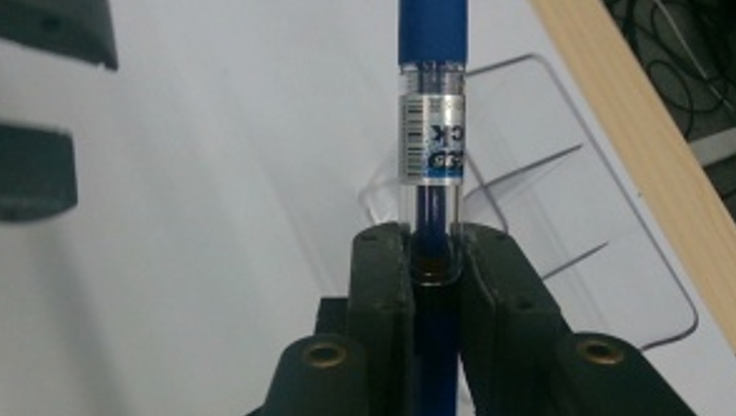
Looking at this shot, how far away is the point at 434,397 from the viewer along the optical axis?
0.09m

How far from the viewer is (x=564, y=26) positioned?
426 mm

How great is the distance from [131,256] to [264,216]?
64 mm

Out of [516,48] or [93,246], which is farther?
[516,48]

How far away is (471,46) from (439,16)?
0.29 m

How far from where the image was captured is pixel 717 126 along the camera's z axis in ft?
4.67

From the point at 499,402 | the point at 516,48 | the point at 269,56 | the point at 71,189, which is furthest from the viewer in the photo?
the point at 516,48

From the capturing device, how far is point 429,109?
81 millimetres

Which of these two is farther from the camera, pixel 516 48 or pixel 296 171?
pixel 516 48

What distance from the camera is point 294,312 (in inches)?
10.21

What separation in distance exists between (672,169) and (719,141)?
118.7 centimetres

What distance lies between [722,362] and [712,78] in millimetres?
1448

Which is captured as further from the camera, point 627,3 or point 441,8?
point 627,3

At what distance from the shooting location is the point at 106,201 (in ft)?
0.83

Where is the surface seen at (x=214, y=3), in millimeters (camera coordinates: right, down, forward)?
(-86, -114, 312)

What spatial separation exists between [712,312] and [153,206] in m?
0.36

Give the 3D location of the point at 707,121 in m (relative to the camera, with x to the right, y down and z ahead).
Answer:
(0.892, -0.226, 1.419)

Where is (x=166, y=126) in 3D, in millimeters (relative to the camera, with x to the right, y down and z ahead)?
(-101, -40, 275)

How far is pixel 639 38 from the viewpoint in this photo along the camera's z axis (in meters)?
1.46

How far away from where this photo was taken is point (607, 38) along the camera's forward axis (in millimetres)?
437

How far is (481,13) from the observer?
375mm

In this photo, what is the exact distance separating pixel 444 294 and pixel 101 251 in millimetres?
205

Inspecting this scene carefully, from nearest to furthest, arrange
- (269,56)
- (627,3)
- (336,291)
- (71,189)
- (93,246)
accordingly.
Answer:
1. (71,189)
2. (93,246)
3. (336,291)
4. (269,56)
5. (627,3)
